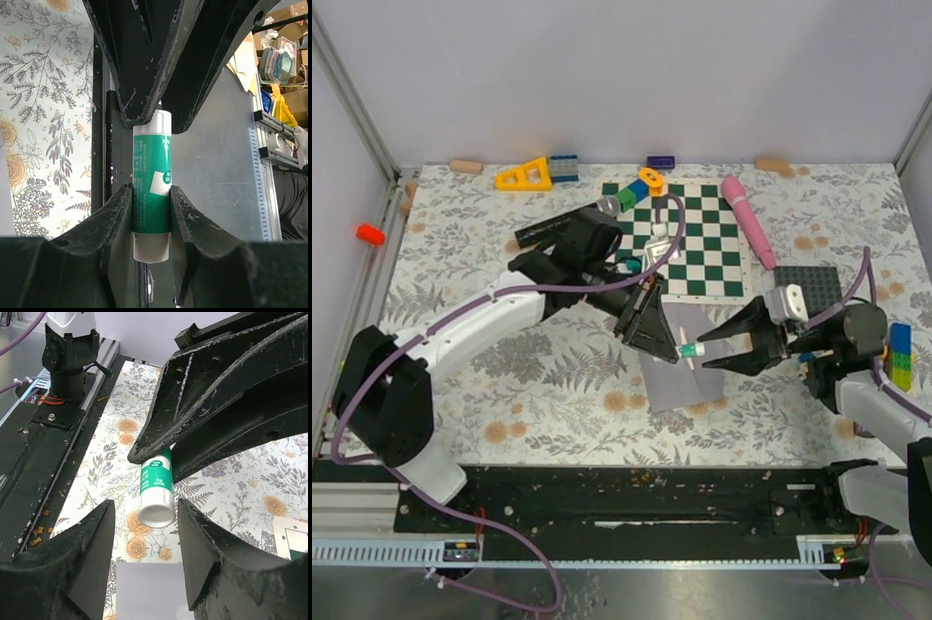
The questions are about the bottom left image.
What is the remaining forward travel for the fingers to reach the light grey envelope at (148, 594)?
1.7 cm
